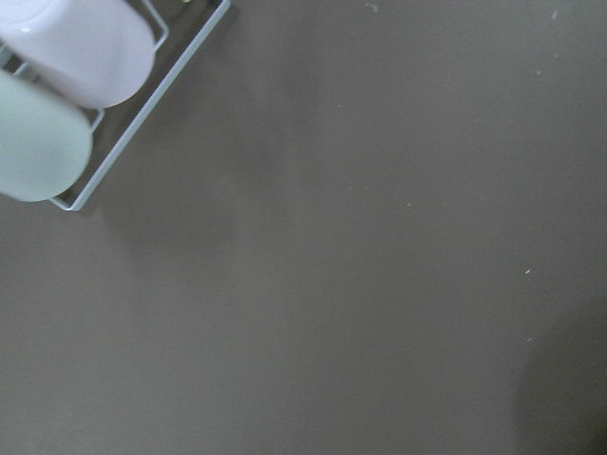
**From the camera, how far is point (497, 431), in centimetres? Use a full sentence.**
From the lens, point (497, 431) is about 39.8 cm away.

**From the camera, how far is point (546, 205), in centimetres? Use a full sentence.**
From the lens, point (546, 205) is about 39.8 cm away.

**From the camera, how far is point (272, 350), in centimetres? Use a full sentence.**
From the lens, point (272, 350) is about 39.2 cm away.

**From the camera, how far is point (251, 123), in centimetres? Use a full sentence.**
From the lens, point (251, 123) is about 39.0 cm away.

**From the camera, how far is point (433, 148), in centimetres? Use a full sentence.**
From the lens, point (433, 148) is about 39.4 cm away.

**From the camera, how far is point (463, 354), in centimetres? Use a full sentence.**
From the lens, point (463, 354) is about 39.6 cm away.

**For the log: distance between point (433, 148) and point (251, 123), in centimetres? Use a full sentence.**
The estimated distance from point (251, 123) to point (433, 148) is 16.4 cm.

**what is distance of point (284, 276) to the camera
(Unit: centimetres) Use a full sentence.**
The distance from the camera to point (284, 276) is 39.1 cm.

